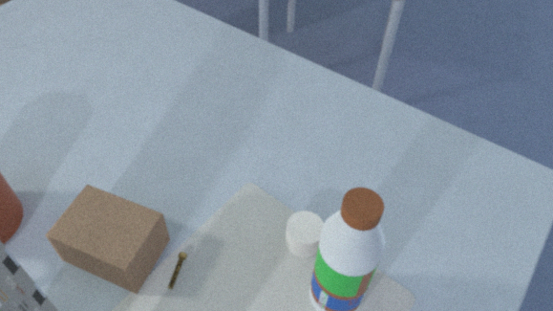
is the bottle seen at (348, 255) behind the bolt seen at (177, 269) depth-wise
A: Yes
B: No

B

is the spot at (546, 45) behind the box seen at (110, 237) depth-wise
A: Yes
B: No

A

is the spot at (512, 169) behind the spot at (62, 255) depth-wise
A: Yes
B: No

A

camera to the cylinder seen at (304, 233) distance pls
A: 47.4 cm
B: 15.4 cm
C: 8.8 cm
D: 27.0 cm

A

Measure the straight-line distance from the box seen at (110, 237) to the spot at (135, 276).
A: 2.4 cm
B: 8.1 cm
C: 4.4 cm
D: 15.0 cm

C

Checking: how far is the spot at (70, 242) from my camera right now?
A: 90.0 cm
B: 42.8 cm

B

